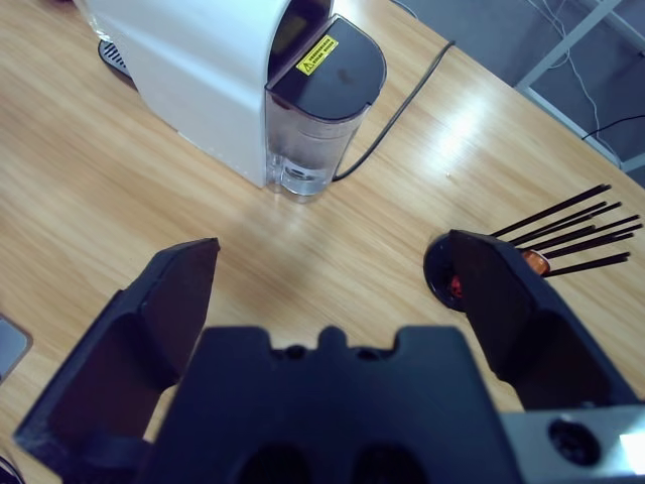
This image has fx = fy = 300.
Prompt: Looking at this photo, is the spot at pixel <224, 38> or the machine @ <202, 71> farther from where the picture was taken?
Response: The machine @ <202, 71>.

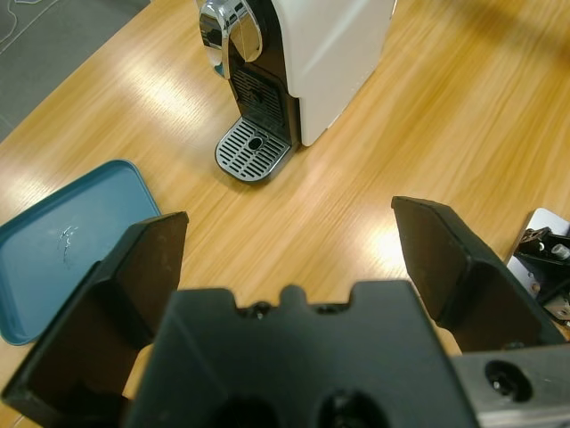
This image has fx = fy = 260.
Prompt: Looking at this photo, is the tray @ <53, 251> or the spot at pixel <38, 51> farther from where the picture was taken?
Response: The spot at pixel <38, 51>.

